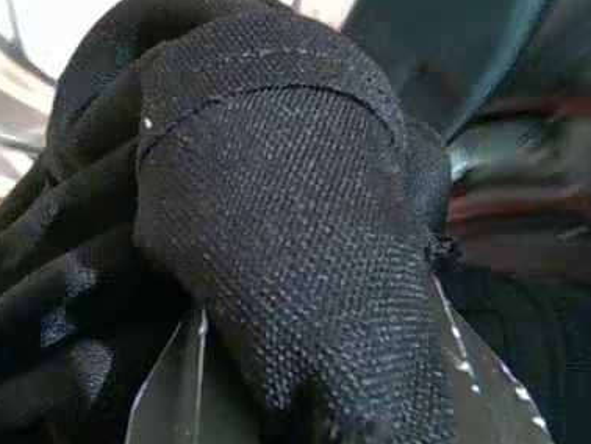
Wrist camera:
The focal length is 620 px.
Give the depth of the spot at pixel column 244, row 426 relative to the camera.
It's 7.3 cm away.
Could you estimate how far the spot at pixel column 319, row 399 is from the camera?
7.0 cm, roughly.
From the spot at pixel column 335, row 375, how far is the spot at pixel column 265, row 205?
Best guess: 2.2 cm.
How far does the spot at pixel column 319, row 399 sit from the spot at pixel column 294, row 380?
It comes to 0.4 cm.
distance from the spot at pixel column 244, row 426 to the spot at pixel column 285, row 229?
I get 2.4 cm.
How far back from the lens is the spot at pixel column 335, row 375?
It's roughly 7.0 cm from the lens.
